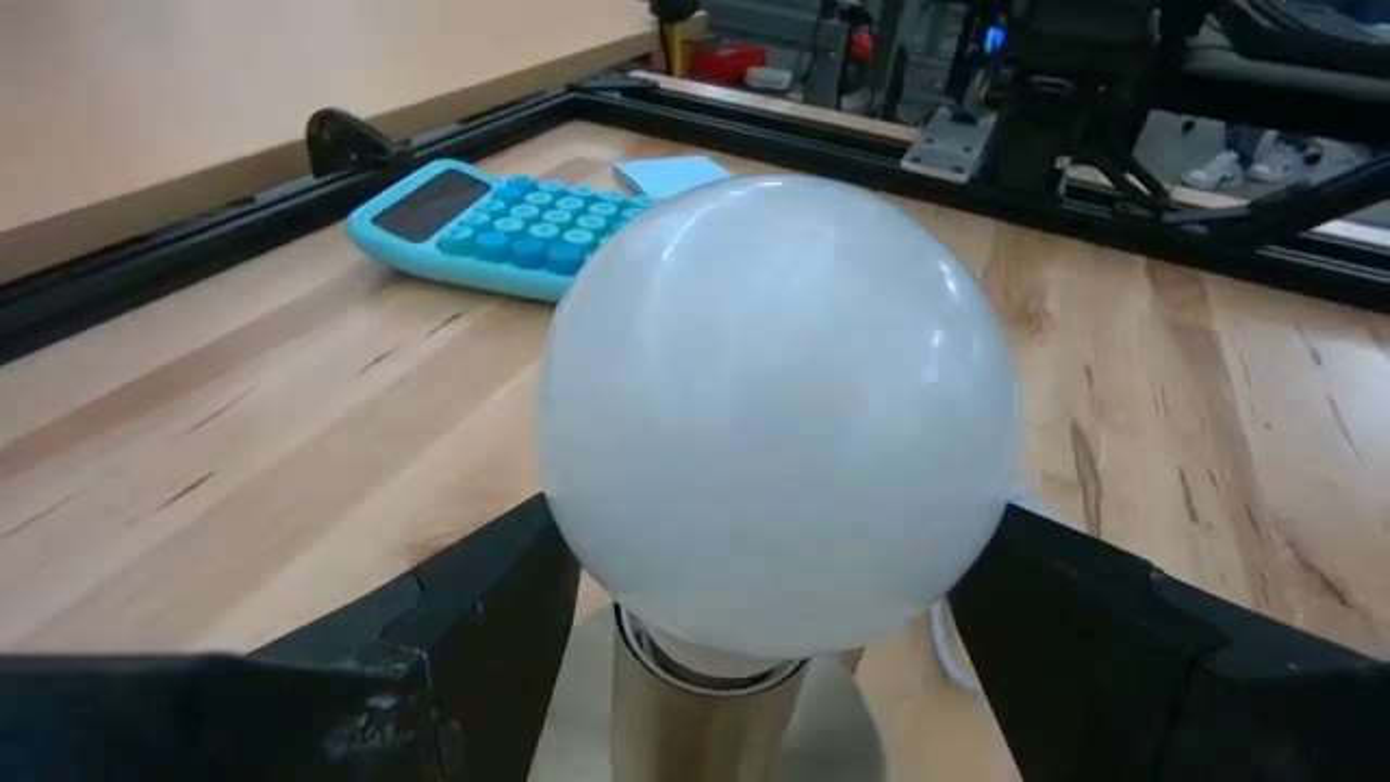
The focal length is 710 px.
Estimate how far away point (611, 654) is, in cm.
21.0
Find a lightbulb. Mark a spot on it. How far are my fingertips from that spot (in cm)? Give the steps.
Where the fingertips would meet: at (765, 521), depth ~ 11.0 cm
Lightbulb: at (780, 413), depth ~ 7.1 cm
Ahead = object depth - fingertip depth = 7.1 - 11.0 = -3.9 cm
Right of the fingertips ~ -0.2 cm
Down from the fingertips ~ -1.7 cm
Total distance = sqrt(ahead**2 + right**2 + down**2) = sqrt((-3.9)**2 + (-0.2)**2 + (-1.7)**2) = 4.3 cm
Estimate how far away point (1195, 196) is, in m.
0.515
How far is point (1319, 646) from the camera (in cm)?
6.1
